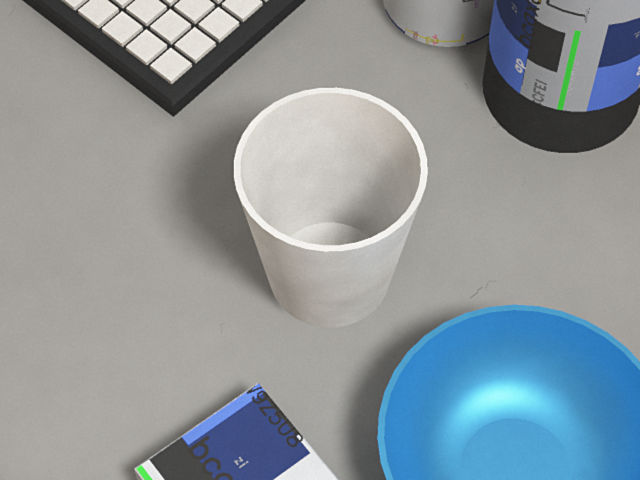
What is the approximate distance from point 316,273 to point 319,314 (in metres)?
0.056

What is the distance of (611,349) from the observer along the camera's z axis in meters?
0.744

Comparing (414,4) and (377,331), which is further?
(414,4)

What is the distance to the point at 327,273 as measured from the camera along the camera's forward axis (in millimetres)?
727

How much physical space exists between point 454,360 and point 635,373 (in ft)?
0.284

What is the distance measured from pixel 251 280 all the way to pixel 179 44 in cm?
14.6

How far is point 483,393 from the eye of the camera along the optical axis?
77.0cm

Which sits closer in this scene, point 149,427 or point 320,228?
point 149,427

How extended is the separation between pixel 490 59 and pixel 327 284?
17.6cm

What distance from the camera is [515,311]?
0.751m

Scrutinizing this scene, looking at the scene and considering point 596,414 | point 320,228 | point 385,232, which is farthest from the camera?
point 320,228

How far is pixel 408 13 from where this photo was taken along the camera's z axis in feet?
2.837

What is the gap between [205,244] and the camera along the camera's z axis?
82.1 centimetres

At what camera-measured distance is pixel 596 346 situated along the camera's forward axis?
2.462 ft

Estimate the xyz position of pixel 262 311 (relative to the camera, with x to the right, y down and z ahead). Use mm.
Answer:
(-29, 37, 801)

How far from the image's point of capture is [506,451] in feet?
2.490

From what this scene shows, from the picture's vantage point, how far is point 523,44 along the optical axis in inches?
31.00

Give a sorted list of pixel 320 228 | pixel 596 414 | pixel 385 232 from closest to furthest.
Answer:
pixel 385 232 → pixel 596 414 → pixel 320 228

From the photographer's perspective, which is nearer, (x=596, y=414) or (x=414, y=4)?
(x=596, y=414)

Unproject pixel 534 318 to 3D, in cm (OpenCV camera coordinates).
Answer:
(10.3, 3.8, 75.4)

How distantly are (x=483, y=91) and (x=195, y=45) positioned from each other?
0.161 meters

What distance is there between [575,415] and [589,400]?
10 mm

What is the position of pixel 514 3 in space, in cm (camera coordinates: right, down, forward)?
(9.6, -11.7, 77.3)
